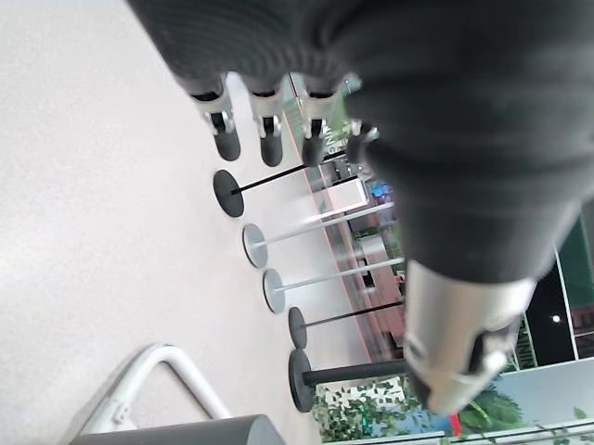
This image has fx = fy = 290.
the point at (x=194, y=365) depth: 76 cm.
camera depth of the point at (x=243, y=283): 125 cm.
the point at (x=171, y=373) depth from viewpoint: 73 cm.
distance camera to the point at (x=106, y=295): 65 cm.
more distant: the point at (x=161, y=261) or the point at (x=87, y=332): The point at (x=161, y=261).
